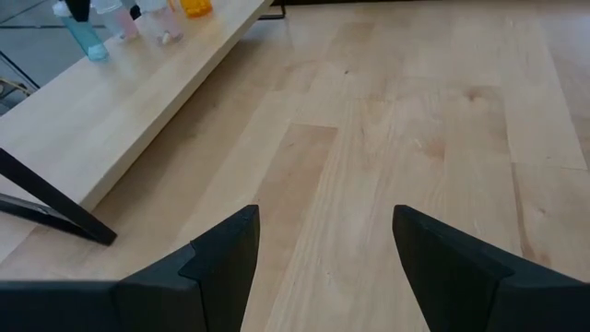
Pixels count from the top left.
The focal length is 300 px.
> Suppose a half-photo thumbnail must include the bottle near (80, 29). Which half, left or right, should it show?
Left.
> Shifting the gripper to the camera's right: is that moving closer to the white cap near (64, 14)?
No.
